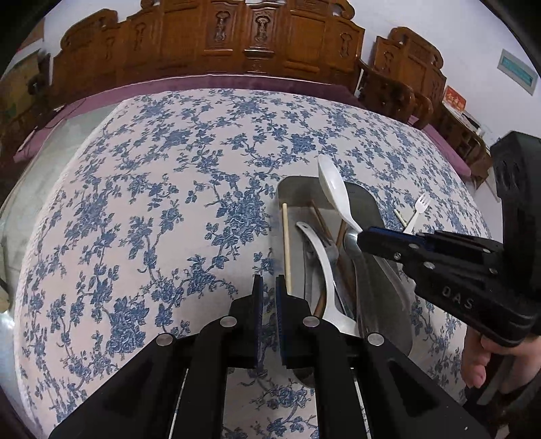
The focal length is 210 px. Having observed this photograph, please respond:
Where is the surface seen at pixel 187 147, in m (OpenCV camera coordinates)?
(-0.140, -0.138, 0.311)

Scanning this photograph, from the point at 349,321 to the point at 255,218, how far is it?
0.162m

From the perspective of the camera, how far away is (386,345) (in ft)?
0.193

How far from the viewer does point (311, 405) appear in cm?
14.6

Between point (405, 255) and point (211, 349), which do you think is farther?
point (405, 255)

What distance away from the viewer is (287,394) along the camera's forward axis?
0.151m

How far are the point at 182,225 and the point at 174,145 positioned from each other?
17.2cm

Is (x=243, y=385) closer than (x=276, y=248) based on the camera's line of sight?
Yes

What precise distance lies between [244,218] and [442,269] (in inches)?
8.39

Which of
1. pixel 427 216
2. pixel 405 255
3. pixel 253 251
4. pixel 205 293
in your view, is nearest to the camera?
pixel 405 255

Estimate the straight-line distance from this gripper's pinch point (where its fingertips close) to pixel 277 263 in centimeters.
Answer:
9.5

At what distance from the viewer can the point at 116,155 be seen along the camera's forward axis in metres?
0.285

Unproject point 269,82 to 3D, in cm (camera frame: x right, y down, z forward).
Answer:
(-0.1, -72.6, 83.6)

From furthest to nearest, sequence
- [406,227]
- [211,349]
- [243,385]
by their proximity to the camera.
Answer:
[406,227]
[243,385]
[211,349]

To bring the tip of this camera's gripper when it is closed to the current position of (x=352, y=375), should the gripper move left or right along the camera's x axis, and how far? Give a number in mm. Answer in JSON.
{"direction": "right", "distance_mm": 25}

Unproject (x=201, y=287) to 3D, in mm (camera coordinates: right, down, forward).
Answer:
(-70, 59, 199)

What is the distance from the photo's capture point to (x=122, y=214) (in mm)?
227

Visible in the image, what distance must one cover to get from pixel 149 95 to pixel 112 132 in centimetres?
19.1

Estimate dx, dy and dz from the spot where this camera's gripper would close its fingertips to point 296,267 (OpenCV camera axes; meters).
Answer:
(0.029, 0.006, 0.093)

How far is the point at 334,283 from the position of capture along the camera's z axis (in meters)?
0.217

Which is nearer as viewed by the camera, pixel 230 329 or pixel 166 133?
pixel 230 329

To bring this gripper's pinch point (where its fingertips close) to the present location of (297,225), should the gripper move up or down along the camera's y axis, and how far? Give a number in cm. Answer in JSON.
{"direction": "up", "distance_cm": 4.0}

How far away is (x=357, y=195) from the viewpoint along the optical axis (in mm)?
240

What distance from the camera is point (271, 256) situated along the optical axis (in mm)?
229

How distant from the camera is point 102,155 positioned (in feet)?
0.929

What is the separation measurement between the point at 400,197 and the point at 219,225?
0.318m

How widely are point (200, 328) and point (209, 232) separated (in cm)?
10.8
